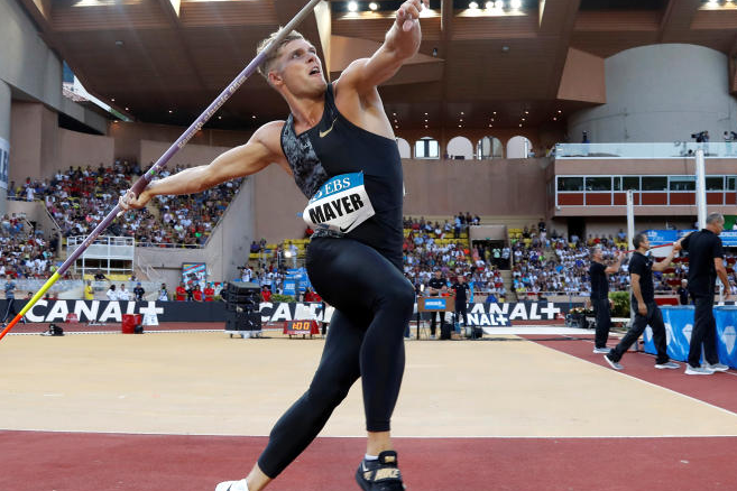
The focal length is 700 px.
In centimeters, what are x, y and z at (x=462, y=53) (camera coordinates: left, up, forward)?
(-518, 1064, 3872)

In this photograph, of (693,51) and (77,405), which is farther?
(693,51)

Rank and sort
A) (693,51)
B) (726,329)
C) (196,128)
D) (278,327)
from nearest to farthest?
1. (196,128)
2. (726,329)
3. (278,327)
4. (693,51)

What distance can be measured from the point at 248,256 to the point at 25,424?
3777 centimetres

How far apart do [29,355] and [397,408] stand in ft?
27.6

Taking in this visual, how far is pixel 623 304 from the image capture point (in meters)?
20.6

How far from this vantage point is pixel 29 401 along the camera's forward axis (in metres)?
6.63

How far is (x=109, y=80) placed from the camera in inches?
1624

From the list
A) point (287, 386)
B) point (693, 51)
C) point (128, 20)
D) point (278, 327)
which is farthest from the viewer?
point (693, 51)

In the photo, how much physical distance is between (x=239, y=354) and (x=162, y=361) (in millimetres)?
1846

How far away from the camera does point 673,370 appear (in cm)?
1019

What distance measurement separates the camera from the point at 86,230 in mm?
34901

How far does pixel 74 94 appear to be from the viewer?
49784 millimetres

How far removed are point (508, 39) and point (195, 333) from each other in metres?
24.9

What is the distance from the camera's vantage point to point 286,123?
10.3 feet

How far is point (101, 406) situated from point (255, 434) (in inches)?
87.7

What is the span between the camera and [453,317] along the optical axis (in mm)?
19495

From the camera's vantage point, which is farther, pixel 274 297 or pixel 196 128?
pixel 274 297

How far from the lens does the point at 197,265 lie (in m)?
34.8

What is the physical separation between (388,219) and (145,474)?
210 cm

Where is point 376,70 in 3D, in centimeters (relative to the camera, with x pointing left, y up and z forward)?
(-3, 68, 270)

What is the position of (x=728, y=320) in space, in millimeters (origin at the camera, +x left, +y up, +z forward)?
(-5312, -1097, 10618)

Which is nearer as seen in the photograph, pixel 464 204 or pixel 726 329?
pixel 726 329
